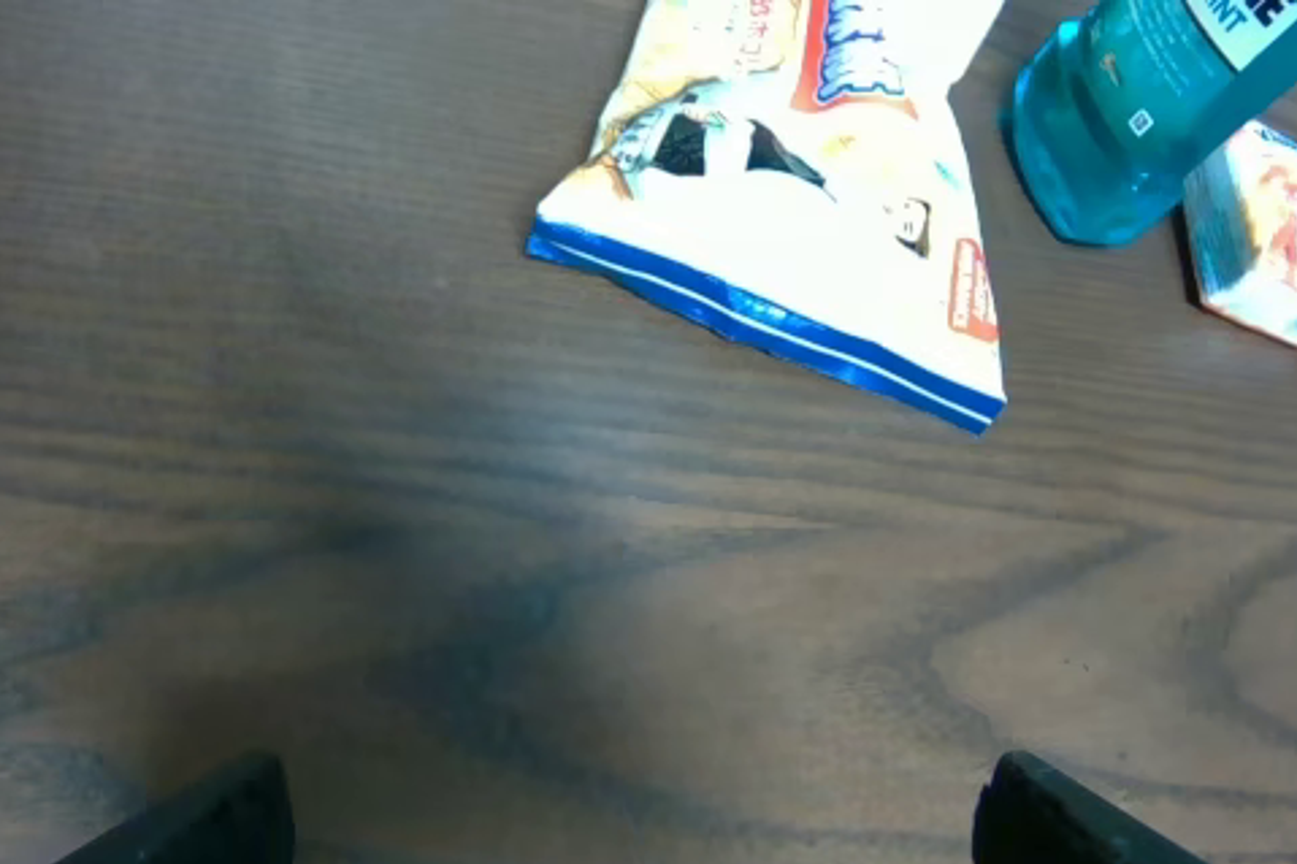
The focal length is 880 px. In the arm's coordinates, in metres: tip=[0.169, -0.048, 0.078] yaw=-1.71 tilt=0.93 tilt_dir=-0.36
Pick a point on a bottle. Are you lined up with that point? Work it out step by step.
Bottle: pixel (1154, 71)
Where the gripper would land if lowered straight down: (491, 847)
Error right in the image ≈ 0.172 m
Error up in the image ≈ 0.213 m
Image right, in the arm's axes = (cos(yaw), sin(yaw)) = (cos(-1.71), sin(-1.71)) = (-0.139, -0.990)
Image up, in the arm's axes = (-sin(yaw), cos(yaw)) = (0.990, -0.139)
Move = error right × image right + error up × image up = 0.172 × (-0.139, -0.990) + 0.213 × (0.990, -0.139) = (0.187, -0.200) m
Target = tip + move = (0.169, -0.048) + (0.187, -0.200) = (0.356, -0.248) m
Distance to move = √(0.187² + (-0.200)²) = 0.274 m
Lined up (within 0.02 m)? 0.274 ≥ 0.02, so no
